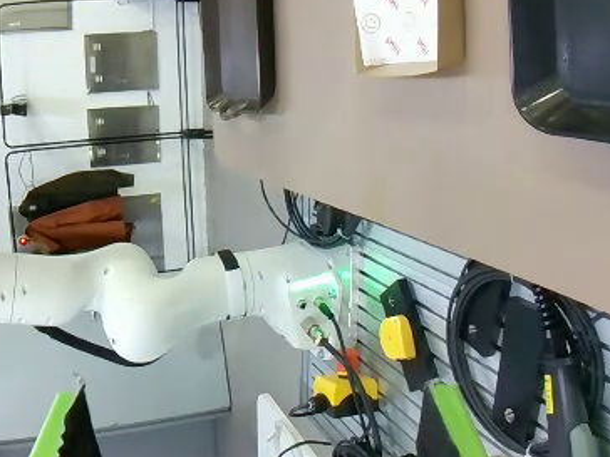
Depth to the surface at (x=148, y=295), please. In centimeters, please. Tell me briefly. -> It's roughly 87.7 centimeters from the lens.
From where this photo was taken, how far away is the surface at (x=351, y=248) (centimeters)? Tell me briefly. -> It's 97.0 centimeters away.
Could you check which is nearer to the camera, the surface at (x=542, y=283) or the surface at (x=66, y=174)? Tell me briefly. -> Going with the surface at (x=542, y=283).
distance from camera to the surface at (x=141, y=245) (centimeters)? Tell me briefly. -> Roughly 420.4 centimeters from the viewpoint.
